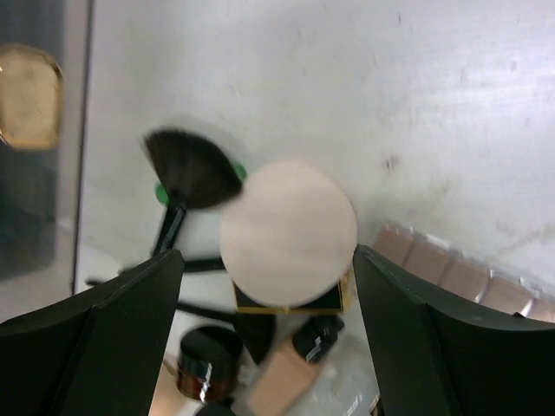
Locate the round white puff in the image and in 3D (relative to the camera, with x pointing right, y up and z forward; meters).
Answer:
(288, 233), at (0.005, -0.013, 0.199)

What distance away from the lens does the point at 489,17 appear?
0.17 meters

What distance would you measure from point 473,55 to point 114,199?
0.27 metres

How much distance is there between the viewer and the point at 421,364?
0.08m

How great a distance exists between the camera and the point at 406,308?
0.09 metres

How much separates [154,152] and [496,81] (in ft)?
0.67

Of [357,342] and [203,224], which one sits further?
[203,224]

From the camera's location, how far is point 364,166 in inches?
8.03

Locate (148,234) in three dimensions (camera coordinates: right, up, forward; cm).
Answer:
(-10.6, -1.9, 27.8)

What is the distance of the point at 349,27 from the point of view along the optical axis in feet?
0.64

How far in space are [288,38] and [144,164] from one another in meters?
0.14

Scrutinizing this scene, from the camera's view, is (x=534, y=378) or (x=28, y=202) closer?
(x=534, y=378)

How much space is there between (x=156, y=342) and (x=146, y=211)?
178mm

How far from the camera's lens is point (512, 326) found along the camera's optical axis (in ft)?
0.20

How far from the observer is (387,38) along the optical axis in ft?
0.62

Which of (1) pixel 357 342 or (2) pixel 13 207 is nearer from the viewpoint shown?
(1) pixel 357 342

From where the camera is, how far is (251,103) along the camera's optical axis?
22.7cm

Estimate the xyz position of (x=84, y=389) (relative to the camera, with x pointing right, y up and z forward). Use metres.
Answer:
(-0.043, -0.040, 0.075)
